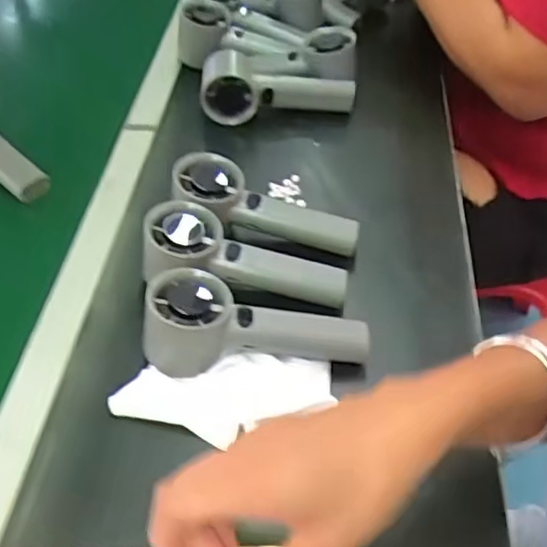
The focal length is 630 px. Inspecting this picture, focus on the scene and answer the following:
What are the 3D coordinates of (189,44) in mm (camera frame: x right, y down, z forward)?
(-92, -250, 695)

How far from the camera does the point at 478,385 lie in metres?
0.312

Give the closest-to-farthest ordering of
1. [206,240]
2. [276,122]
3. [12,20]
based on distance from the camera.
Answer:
1. [206,240]
2. [276,122]
3. [12,20]

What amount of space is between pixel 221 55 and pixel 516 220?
430 mm

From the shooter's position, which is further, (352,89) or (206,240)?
(352,89)

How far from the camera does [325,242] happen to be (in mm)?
530

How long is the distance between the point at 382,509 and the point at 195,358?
0.640ft

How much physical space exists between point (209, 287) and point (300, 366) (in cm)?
8.6

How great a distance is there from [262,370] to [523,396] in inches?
7.43

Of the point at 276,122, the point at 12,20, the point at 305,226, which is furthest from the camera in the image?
the point at 12,20

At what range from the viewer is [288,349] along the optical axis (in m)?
0.444

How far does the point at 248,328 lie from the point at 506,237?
514 millimetres

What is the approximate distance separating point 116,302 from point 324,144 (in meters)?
0.311

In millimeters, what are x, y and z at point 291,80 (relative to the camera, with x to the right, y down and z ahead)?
(18, -196, 645)

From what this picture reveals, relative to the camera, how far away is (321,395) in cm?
43.7

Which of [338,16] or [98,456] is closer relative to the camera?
[98,456]

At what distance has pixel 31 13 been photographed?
1.646 m

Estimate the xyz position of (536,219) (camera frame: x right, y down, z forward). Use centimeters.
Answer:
(34.4, -7.0, 82.0)

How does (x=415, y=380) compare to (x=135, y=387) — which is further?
(x=135, y=387)

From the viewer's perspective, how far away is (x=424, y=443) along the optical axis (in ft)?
0.938

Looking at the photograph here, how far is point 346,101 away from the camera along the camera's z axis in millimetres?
674

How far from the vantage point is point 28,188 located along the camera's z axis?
1.860 ft

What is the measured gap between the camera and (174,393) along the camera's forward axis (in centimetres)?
42.3
